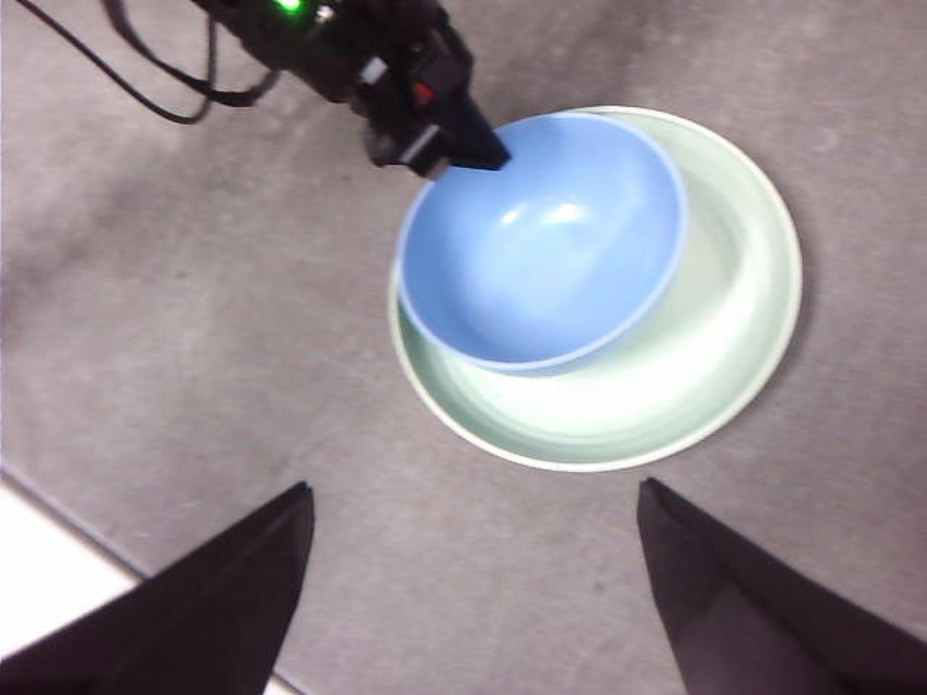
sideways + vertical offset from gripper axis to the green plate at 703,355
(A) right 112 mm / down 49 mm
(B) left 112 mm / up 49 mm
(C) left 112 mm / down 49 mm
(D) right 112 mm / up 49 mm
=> A
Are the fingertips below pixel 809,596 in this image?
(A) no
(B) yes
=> A
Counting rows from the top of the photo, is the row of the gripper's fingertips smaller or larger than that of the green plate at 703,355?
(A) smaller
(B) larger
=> B
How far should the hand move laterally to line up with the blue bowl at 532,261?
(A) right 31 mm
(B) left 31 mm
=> A
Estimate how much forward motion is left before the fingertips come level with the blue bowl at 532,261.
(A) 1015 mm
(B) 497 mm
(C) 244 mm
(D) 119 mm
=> C
